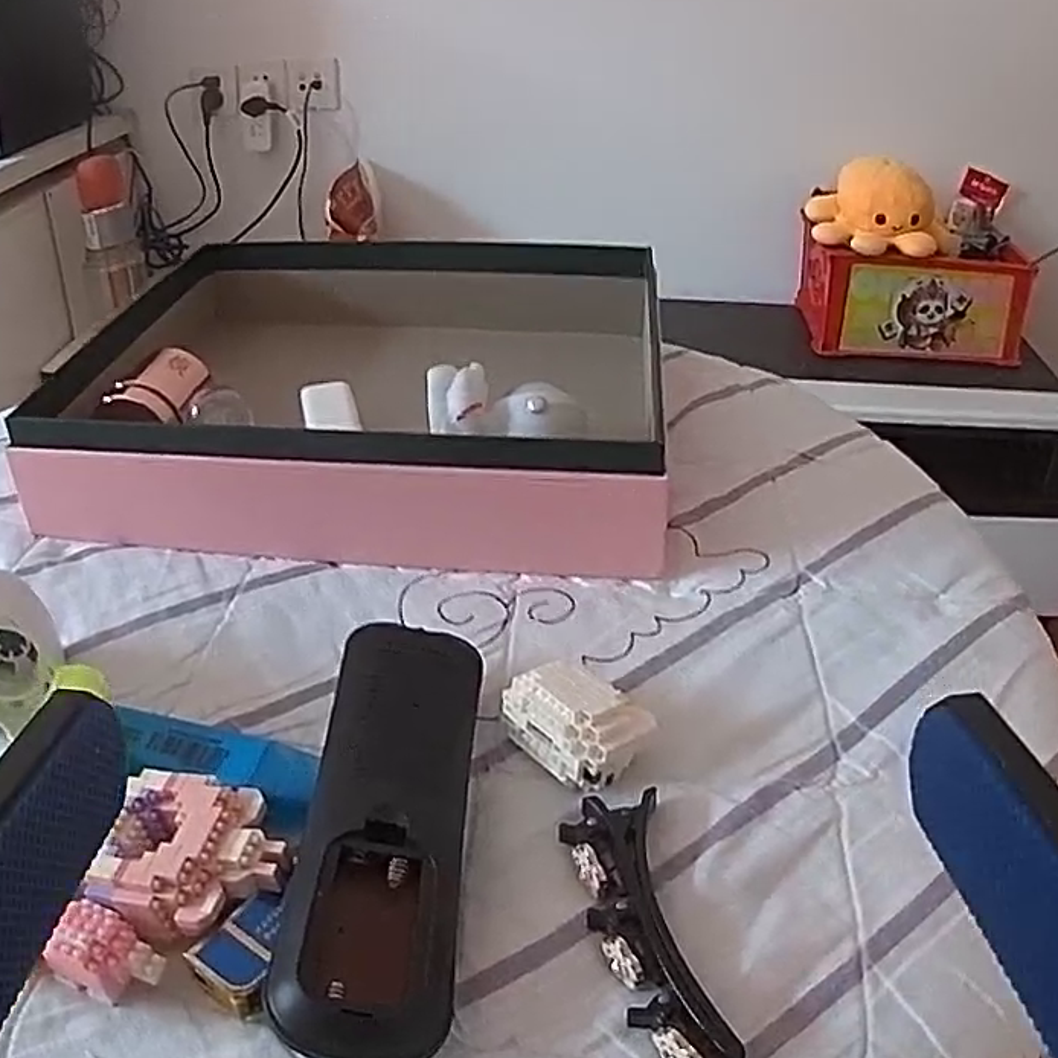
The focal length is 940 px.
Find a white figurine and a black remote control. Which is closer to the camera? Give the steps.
White figurine: at (567, 715), depth ≈ 26.5 cm
Black remote control: at (372, 909), depth ≈ 21.1 cm
Compare the depths: 21.1 < 26.5
Answer: black remote control
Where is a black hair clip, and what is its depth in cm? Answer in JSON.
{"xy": [694, 1040], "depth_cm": 18.4}
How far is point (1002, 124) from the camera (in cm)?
129.2
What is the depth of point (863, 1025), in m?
0.189
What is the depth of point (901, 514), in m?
0.390
